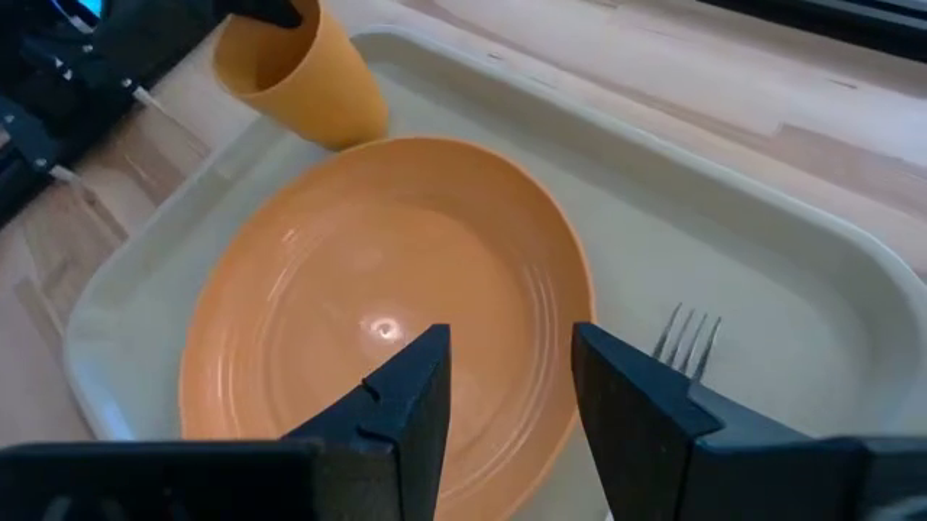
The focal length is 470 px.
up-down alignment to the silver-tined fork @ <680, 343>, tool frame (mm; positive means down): 71
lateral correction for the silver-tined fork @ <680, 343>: right
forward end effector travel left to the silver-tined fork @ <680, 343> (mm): 120
